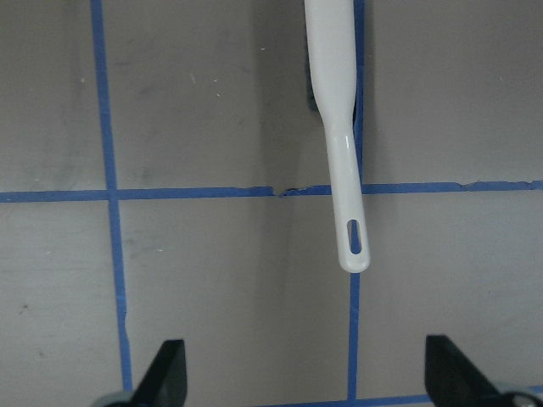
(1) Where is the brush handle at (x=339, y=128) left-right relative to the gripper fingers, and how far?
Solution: Right by 4.1 cm.
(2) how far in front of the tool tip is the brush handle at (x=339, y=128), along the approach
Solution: 17.1 cm.
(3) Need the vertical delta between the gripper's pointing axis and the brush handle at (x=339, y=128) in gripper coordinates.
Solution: Up by 10.3 cm.
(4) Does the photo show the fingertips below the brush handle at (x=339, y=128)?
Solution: Yes.
